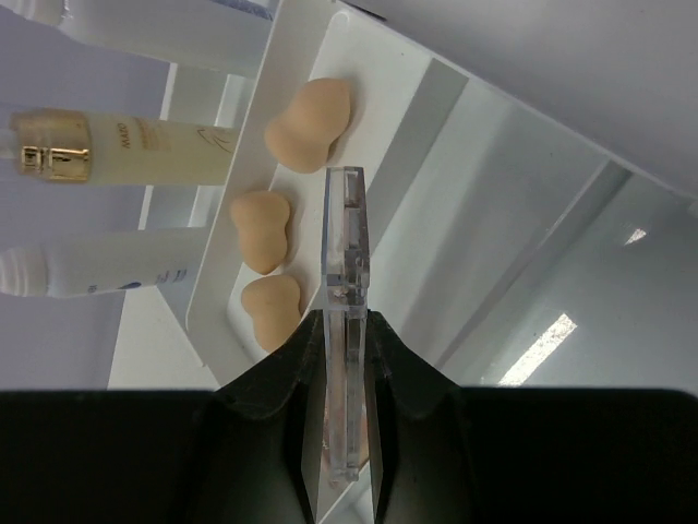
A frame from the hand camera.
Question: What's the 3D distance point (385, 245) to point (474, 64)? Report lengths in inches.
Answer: Around 3.9in.

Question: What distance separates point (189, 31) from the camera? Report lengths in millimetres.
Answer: Estimated at 230mm.

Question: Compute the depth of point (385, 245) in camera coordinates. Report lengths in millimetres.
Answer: Roughly 237mm from the viewpoint.

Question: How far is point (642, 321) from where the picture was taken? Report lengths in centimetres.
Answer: The camera is 15.8cm from point (642, 321).

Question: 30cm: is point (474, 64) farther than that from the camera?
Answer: no

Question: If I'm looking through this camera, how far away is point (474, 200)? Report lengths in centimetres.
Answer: It's 19.8cm away.

